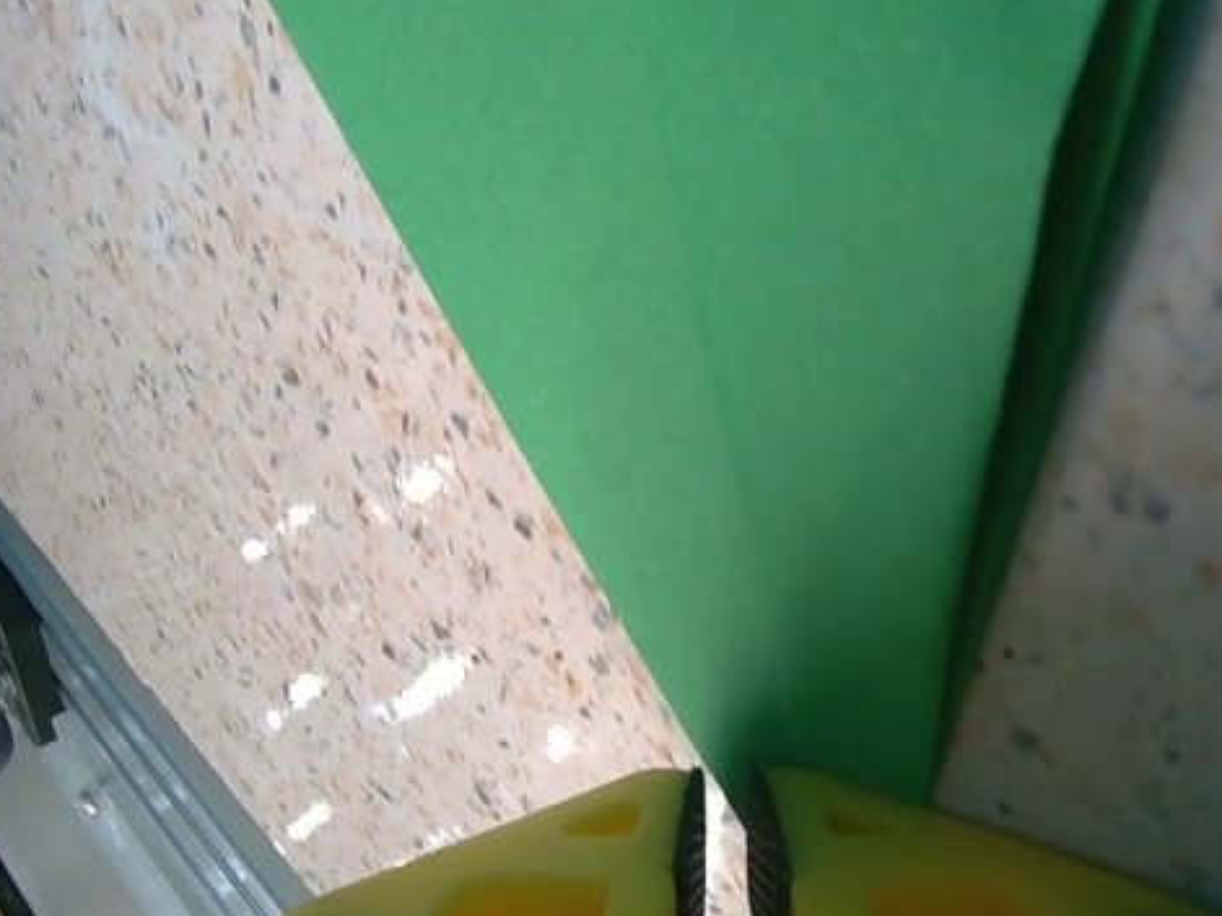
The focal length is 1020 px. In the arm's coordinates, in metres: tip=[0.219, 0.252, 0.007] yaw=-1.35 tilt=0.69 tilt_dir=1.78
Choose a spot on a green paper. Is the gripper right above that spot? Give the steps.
Green paper: pixel (699, 92)
Spot straight below the gripper: (738, 812)
Offset right in the image ≈ -0.001 m
Offset up in the image ≈ 0.064 m
Image right, in the arm's axes = (cos(yaw), sin(yaw)) = (cos(-1.35), sin(-1.35)) = (0.219, -0.976)
Image up, in the arm's axes = (-sin(yaw), cos(yaw)) = (0.976, 0.219)
Move = offset right × image right + offset up × image up = -0.001 × (0.219, -0.976) + 0.064 × (0.976, 0.219) = (0.062, 0.015) m
Target = tip + move = (0.219, 0.252) + (0.062, 0.015) = (0.281, 0.267) m
Length of the move = √(0.062² + 0.015²) = 0.064 m
Lined up (within 0.02 m)? 0.064 ≥ 0.02, so no
